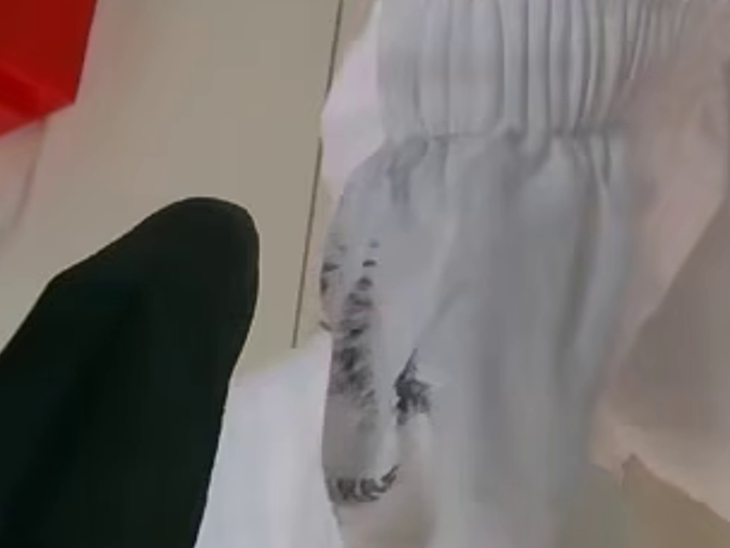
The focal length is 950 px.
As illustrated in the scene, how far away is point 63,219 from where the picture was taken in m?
0.50

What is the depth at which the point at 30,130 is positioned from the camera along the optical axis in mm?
556

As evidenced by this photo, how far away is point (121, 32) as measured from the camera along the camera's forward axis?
1.755 feet

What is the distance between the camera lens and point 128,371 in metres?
0.07

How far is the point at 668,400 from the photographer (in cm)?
25.5

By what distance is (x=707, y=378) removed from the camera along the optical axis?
0.25m

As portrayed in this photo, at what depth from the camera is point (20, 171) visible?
546 millimetres

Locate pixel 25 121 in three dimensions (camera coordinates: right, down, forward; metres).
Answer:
(-0.187, -0.086, 0.547)

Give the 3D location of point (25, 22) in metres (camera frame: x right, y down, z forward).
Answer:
(-0.179, -0.134, 0.516)

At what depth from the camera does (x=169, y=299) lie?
3.16 inches

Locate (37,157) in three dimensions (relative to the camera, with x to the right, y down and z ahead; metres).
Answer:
(-0.178, -0.065, 0.542)

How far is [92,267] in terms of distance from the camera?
0.08 m
